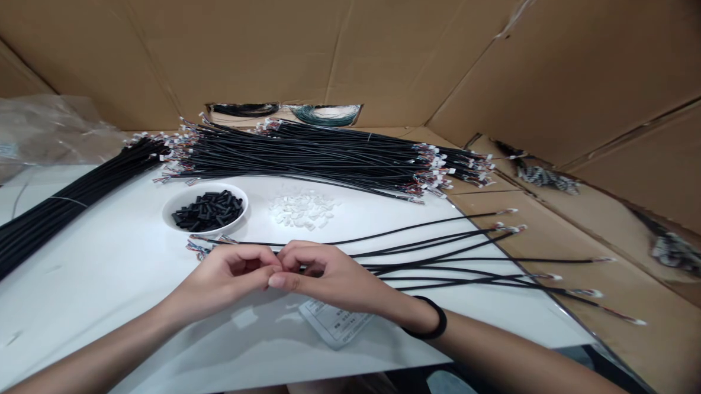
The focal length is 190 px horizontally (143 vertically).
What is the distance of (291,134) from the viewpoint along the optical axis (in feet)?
1.50

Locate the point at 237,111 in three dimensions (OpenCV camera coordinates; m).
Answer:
(-0.349, -0.364, 0.520)

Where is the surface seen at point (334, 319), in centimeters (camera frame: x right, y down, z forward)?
(-1.7, 17.6, 20.5)

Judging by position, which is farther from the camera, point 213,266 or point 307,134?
point 307,134

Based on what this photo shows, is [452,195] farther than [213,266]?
Yes

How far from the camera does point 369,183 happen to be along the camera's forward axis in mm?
403

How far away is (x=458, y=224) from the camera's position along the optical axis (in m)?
0.39

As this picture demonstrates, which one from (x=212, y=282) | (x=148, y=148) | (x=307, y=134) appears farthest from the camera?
(x=307, y=134)

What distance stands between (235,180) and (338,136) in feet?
0.95

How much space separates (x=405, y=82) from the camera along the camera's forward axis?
524mm

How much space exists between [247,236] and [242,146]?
0.796 feet

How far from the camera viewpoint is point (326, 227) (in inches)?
11.93

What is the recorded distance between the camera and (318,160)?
38.2 centimetres

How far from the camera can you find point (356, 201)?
0.36 meters

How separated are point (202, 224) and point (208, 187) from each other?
85mm

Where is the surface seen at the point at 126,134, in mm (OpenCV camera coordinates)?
(-521, -202, 311)

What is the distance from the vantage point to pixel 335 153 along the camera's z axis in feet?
1.28

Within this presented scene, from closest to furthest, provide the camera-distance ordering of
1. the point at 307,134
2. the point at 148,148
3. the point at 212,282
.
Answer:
the point at 212,282, the point at 148,148, the point at 307,134

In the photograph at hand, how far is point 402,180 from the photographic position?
1.396 feet

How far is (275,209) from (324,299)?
194 millimetres

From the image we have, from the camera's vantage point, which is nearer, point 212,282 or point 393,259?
point 212,282

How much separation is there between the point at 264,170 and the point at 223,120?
31.5 centimetres

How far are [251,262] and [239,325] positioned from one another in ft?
0.29
